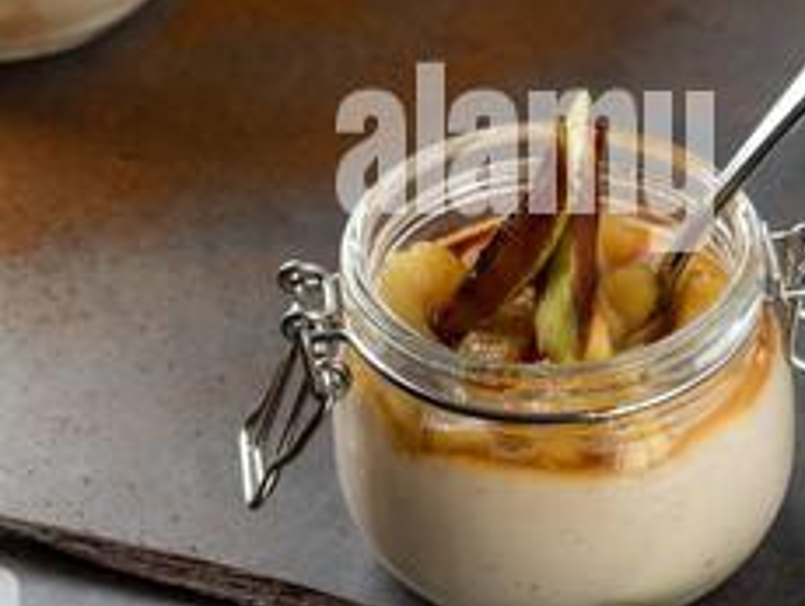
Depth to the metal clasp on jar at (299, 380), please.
843 mm
